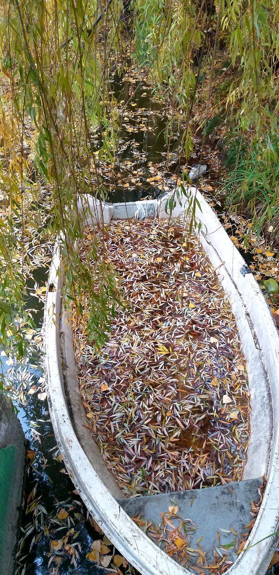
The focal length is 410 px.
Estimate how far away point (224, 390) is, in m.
2.244
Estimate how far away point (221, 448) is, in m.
2.044
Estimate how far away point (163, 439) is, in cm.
208.1
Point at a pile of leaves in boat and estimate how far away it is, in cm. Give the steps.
Location: (165, 367)
Edges: (151, 223), (176, 489)
Size in pixels = √((176 − 151)² + (489 − 223)²) = 267 px
Real size ≈ 150.0 cm
Distance from the camera = focal length × real size / size in pixels = 410 × 150.0 / 267 = 230.3 cm
